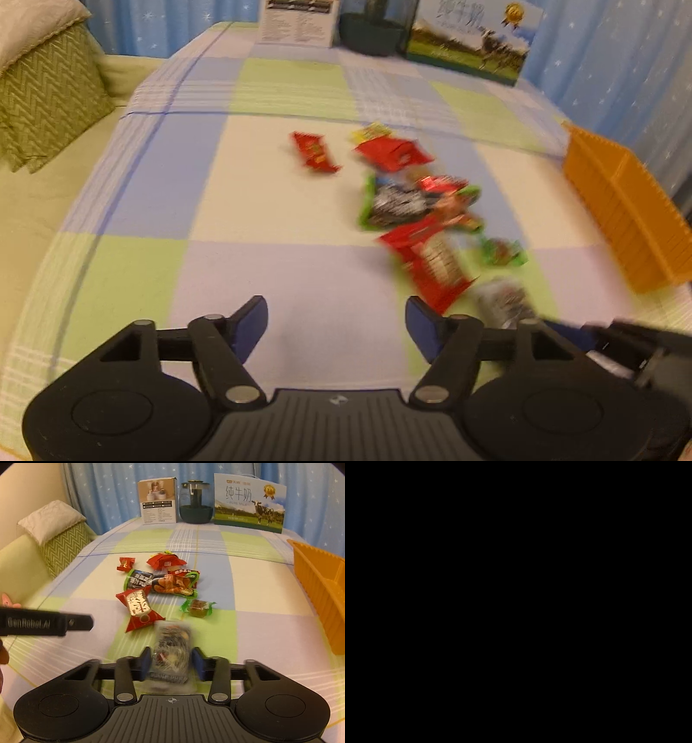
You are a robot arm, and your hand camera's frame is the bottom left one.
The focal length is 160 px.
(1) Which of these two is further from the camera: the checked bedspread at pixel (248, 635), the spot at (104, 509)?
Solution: The spot at (104, 509)
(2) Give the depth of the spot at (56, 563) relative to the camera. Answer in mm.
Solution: 881 millimetres
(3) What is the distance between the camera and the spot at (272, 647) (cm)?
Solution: 16.5 centimetres
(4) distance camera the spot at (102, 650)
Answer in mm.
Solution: 184 millimetres
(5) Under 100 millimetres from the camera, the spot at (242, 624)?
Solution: No
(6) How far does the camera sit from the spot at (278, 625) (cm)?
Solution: 18.6 centimetres
